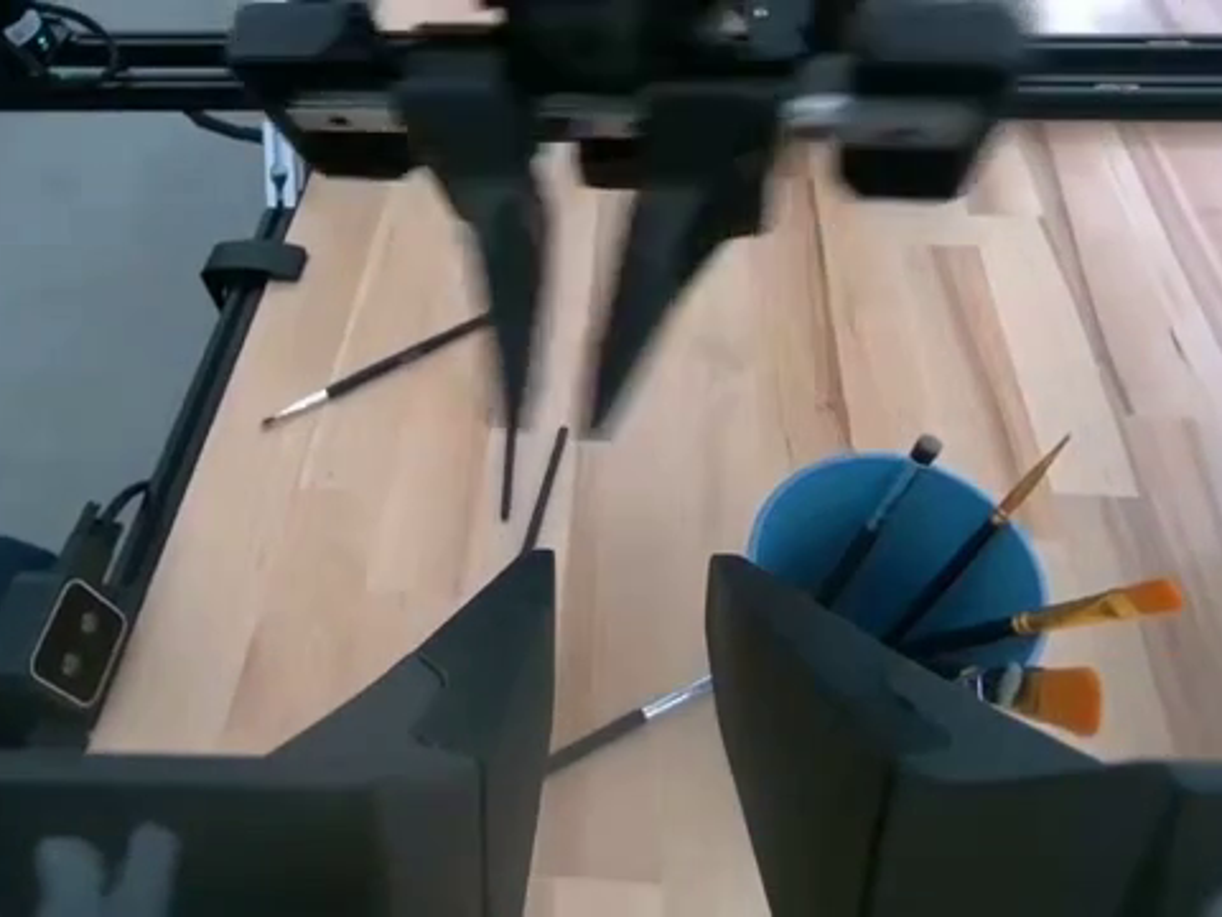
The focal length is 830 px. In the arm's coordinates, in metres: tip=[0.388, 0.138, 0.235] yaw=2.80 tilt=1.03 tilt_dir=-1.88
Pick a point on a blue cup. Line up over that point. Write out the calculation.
Blue cup: at (902, 551)
Going straight down, the gripper lands: below the picture
Gap right in the picture ≈ 0.096 m
Gap up in the picture ≈ 0.097 m
Picture right, in the arm's axes = (cos(yaw), sin(yaw)) = (cos(2.80), sin(2.80)) = (-0.942, 0.335)
Picture up, in the arm's axes = (-sin(yaw), cos(yaw)) = (-0.335, -0.942)
Move = gap right * picture right + gap up * picture up = 0.096 * (-0.942, 0.335) + 0.097 * (-0.335, -0.942) = (-0.123, -0.059) m
New position = tip + move = (0.388, 0.138) + (-0.123, -0.059) = (0.265, 0.079) m
Length of the move = sqrt((-0.123)^2 + (-0.059)^2) = 0.136 m
Lined up to begin with (within 0.02 m)? 0.136 >= 0.02, so no
